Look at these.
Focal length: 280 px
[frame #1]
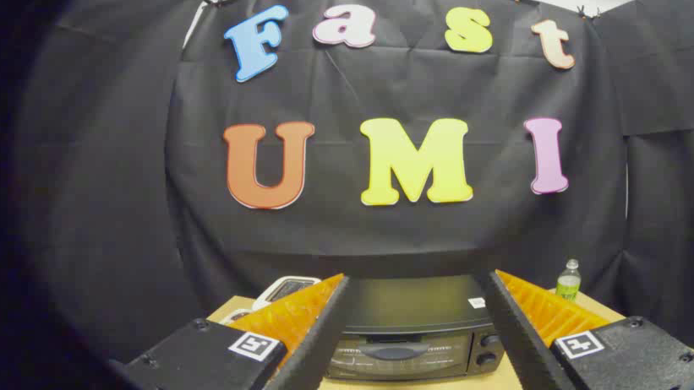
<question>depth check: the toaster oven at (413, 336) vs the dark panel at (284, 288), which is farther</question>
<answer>The dark panel, it's more distant.</answer>
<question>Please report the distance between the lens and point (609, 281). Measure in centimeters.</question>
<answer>It's about 65.5 centimetres away.</answer>
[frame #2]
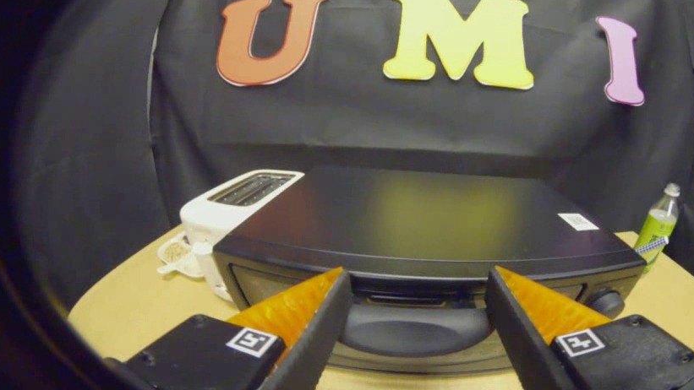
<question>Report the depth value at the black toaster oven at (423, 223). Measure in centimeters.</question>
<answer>Depth: 19.6 centimetres.</answer>
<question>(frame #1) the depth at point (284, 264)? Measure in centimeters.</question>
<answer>Depth: 79.7 centimetres.</answer>
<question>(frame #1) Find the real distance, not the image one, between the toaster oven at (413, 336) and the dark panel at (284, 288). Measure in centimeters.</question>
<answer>That's roughly 34.3 centimetres.</answer>
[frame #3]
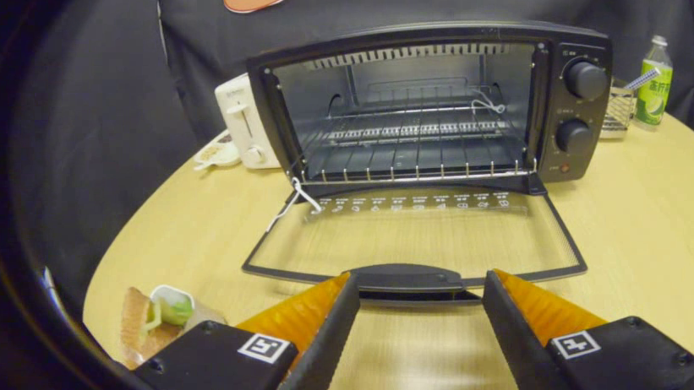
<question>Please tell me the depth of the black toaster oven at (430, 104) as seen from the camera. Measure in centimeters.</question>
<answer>Close to 37.6 centimetres.</answer>
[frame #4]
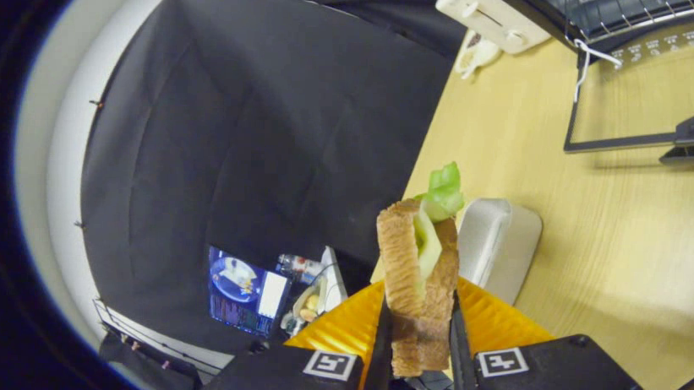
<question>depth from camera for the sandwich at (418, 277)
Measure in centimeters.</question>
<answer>It's roughly 10.4 centimetres from the lens.</answer>
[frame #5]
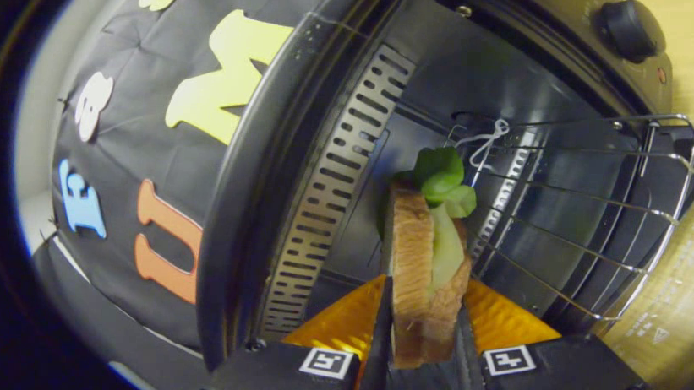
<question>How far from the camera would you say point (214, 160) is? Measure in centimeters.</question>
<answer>Roughly 51.9 centimetres.</answer>
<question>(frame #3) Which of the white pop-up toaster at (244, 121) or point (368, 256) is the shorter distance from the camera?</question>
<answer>Point (368, 256), it seems.</answer>
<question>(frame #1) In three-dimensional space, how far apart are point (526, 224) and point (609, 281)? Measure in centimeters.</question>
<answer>Just about 53.0 centimetres.</answer>
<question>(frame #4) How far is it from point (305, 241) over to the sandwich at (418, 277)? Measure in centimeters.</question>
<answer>Estimated: 109.5 centimetres.</answer>
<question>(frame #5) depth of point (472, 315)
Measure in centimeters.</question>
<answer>Point (472, 315) sits about 9.3 centimetres away.</answer>
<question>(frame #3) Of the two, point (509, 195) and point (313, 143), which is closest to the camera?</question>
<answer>Should be point (509, 195).</answer>
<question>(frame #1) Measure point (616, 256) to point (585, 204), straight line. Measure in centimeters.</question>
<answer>~30.9 centimetres</answer>
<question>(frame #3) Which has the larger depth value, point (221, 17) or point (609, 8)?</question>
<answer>Point (221, 17) is the more distant one.</answer>
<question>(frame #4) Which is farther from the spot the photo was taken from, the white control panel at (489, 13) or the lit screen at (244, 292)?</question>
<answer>Farther: the lit screen</answer>
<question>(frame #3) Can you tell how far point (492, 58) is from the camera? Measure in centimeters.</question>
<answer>Approximately 28.5 centimetres.</answer>
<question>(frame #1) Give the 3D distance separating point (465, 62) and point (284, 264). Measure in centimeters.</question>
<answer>Roughly 96.3 centimetres in a straight line.</answer>
